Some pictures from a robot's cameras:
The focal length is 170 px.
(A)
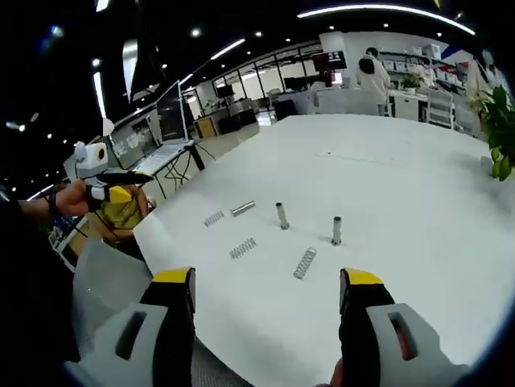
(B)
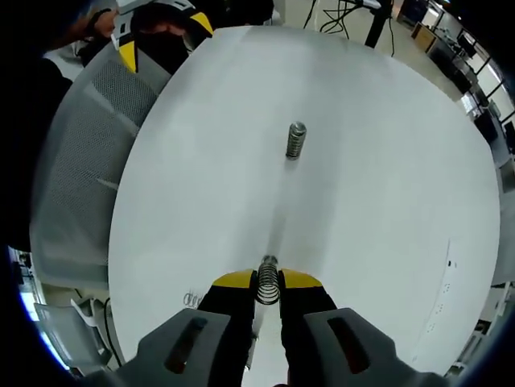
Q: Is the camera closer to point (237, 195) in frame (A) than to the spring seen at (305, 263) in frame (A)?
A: no
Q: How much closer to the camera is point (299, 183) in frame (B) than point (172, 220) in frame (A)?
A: 273 millimetres
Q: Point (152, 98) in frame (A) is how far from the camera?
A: around 4205 millimetres
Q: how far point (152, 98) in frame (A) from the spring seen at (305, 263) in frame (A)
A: around 6599 millimetres
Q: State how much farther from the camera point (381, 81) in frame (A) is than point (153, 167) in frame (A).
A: around 940 millimetres
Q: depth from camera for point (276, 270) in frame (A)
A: around 257 millimetres
